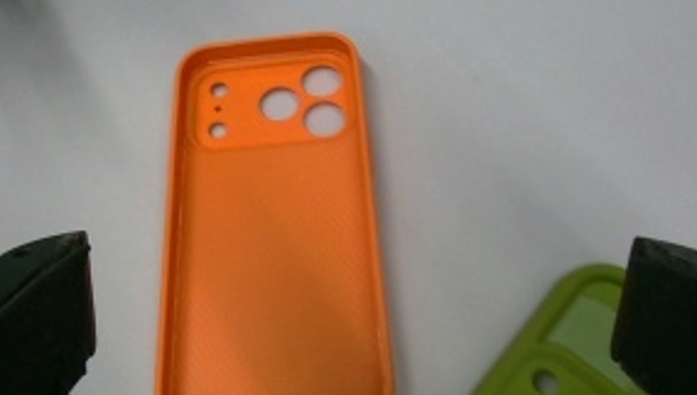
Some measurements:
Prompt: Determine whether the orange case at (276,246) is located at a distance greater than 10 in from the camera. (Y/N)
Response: N

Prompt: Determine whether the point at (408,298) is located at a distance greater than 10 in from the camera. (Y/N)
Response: N

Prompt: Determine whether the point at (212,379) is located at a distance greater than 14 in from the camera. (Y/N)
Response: N

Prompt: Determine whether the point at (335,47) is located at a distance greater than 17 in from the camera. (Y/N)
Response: N

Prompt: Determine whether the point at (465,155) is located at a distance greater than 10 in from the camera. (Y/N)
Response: N

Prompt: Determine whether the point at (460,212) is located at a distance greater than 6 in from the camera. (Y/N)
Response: Y

